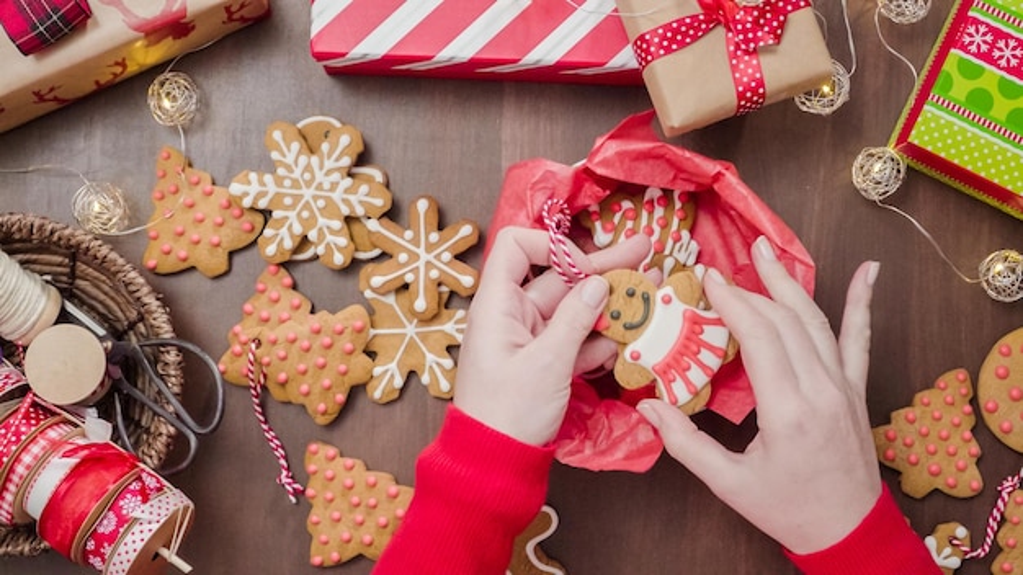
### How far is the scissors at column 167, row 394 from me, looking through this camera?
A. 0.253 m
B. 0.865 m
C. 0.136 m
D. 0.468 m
B. 0.865 m

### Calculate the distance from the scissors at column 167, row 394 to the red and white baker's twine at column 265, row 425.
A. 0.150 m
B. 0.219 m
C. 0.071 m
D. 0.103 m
C. 0.071 m

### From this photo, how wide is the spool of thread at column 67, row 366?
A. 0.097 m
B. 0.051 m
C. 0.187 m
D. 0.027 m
B. 0.051 m

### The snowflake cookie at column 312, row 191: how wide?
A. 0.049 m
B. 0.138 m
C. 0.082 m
C. 0.082 m

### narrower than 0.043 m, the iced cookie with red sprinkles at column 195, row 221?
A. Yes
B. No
B. No

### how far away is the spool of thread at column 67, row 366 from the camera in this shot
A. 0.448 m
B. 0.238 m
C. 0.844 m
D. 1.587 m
C. 0.844 m

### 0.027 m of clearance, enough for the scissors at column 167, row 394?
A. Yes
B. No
B. No

